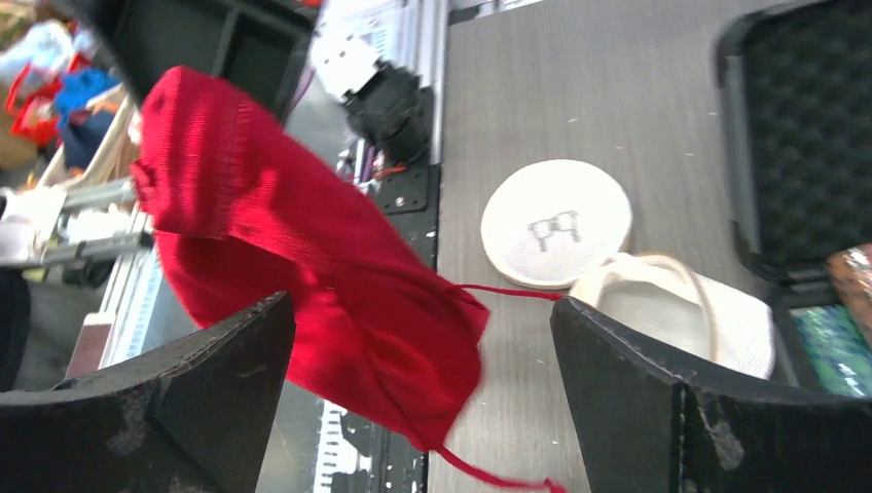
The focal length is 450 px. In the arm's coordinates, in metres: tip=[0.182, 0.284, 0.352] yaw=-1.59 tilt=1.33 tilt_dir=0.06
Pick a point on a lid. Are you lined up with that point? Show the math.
Lid: pixel (558, 215)
Where the gripper would land if lowered straight down: (421, 305)
Gap right in the image ≈ 0.049 m
Gap up in the image ≈ 0.207 m
Image right, in the arm's axes = (cos(yaw), sin(yaw)) = (cos(-1.59), sin(-1.59)) = (-0.019, -1.000)
Image up, in the arm's axes = (-sin(yaw), cos(yaw)) = (1.000, -0.019)
Move = gap right · image right + gap up · image up = 0.049 · (-0.019, -1.000) + 0.207 · (1.000, -0.019) = (0.206, -0.053) m
New position = tip + move = (0.182, 0.284) + (0.206, -0.053) = (0.388, 0.231) m
Distance to move = √(0.206² + (-0.053)²) = 0.213 m
Lined up (within 0.02 m)? 0.213 ≥ 0.02, so no
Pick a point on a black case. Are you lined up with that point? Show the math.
Black case: pixel (794, 48)
Where the gripper would land if lowered straight down: (421, 305)
Gap right in the image ≈ 0.235 m
Gap up in the image ≈ 0.233 m
Image right, in the arm's axes = (cos(yaw), sin(yaw)) = (cos(-1.59), sin(-1.59)) = (-0.019, -1.000)
Image up, in the arm's axes = (-sin(yaw), cos(yaw)) = (1.000, -0.019)
Move = gap right · image right + gap up · image up = 0.235 · (-0.019, -1.000) + 0.233 · (1.000, -0.019) = (0.229, -0.239) m
New position = tip + move = (0.182, 0.284) + (0.229, -0.239) = (0.411, 0.045) m
Distance to move = √(0.229² + (-0.239)²) = 0.331 m
Lined up (within 0.02 m)? 0.331 ≥ 0.02, so no
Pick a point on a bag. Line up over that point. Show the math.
Bag: pixel (267, 228)
Where the gripper would land if lowered straight down: (421, 305)
Gap right in the image ≈ -0.018 m
Gap up in the image ≈ 0.003 m
Image right, in the arm's axes = (cos(yaw), sin(yaw)) = (cos(-1.59), sin(-1.59)) = (-0.019, -1.000)
Image up, in the arm's axes = (-sin(yaw), cos(yaw)) = (1.000, -0.019)
Move = gap right · image right + gap up · image up = -0.018 · (-0.019, -1.000) + 0.003 · (1.000, -0.019) = (0.003, 0.018) m
New position = tip + move = (0.182, 0.284) + (0.003, 0.018) = (0.185, 0.302) m
Distance to move = √(0.003² + 0.018²) = 0.018 m
Lined up already (within 0.02 m)? 0.018 < 0.02, so yes
